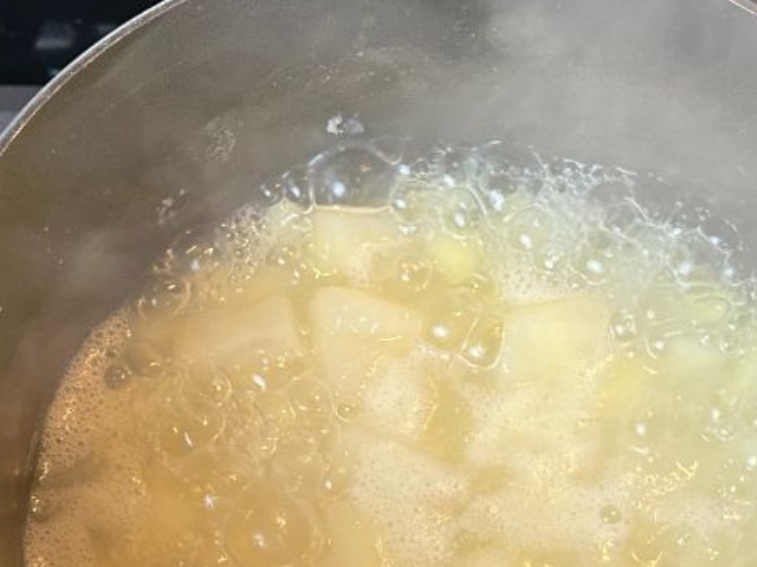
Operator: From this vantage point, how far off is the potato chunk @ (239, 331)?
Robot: It's roughly 52.2 centimeters from the lens.
